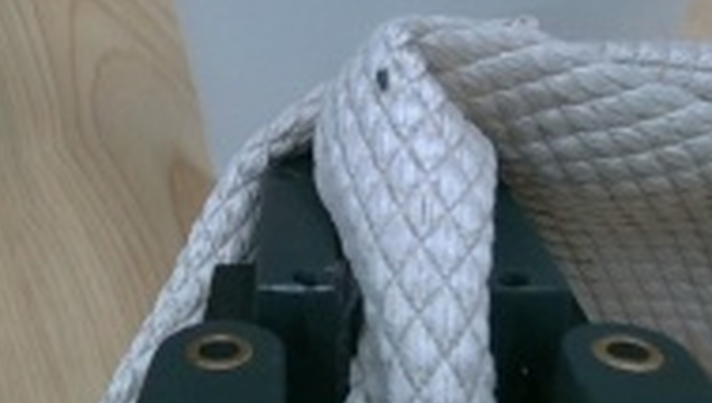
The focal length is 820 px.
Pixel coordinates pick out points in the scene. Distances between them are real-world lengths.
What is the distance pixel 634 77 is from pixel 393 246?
33 millimetres

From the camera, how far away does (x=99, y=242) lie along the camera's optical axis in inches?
7.12

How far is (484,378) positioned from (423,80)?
0.032 metres

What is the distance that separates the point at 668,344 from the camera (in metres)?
0.075

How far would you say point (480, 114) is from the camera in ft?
0.306

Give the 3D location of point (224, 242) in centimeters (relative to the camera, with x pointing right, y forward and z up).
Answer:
(-1.7, 10.2, -0.5)

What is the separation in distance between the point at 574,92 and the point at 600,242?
2.5cm

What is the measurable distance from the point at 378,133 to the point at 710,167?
38mm

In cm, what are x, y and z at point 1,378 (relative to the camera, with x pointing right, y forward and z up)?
(-7.2, 16.3, -3.6)

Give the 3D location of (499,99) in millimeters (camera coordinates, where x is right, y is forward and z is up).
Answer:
(16, 92, 11)

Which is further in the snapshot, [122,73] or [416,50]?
[122,73]

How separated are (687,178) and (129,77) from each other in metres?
0.151

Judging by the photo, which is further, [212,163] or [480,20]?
[212,163]

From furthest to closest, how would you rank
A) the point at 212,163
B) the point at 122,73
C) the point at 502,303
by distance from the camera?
the point at 122,73 → the point at 212,163 → the point at 502,303

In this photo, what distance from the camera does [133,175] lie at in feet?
0.625

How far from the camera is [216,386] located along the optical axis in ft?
0.222

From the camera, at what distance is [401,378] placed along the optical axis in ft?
0.252

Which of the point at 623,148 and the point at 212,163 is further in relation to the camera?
the point at 212,163

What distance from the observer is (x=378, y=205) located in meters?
0.085

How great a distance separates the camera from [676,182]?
9.6cm

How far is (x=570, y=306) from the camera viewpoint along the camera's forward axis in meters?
0.081

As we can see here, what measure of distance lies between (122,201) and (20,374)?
0.044 m

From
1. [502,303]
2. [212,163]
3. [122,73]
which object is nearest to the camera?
[502,303]
